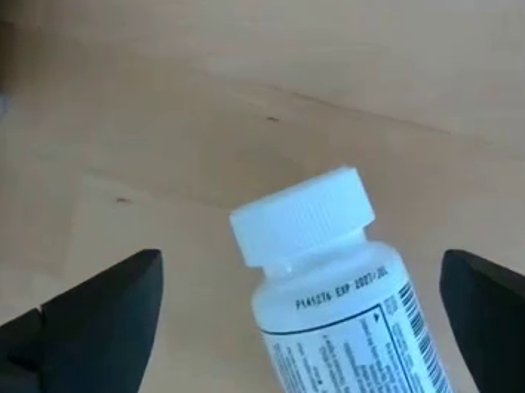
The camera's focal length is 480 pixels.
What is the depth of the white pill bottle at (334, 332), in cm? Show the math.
Physical span: about 4.3 cm
Endpoints: (270, 356), (419, 301)
Span in pixels = sqrt((419 - 270)^2 + (356 - 301)^2) = 159 px
Depth = focal length * physical span / span in pixels = 480 * 4.3 / 159 = 13.0 cm
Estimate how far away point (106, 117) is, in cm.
17.2
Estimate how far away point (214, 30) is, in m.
0.167
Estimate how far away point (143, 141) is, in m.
0.172
